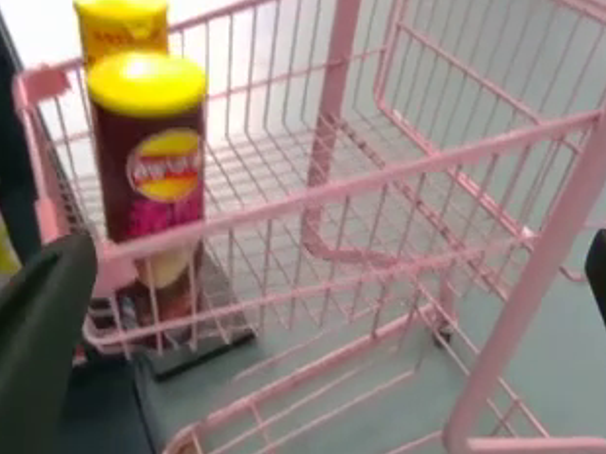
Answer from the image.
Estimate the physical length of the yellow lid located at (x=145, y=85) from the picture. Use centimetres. around 7 cm
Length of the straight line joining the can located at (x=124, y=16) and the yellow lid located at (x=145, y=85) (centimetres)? About 14 cm apart.
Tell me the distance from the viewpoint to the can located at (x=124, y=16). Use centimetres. Close to 46 cm.
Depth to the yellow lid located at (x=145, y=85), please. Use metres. 0.36 m, roughly.
